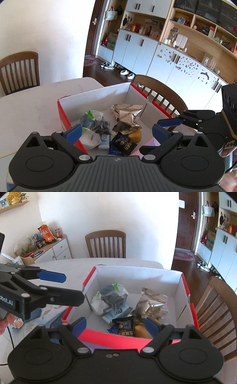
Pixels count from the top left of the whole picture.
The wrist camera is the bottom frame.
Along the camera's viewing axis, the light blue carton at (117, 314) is 0.295 m out.
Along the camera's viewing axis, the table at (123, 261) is 0.564 m out.
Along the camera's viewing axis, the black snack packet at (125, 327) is 0.251 m out.
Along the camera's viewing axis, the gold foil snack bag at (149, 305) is 0.237 m out.
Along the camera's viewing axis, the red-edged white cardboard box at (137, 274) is 0.335 m out.
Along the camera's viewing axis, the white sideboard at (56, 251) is 1.027 m out.
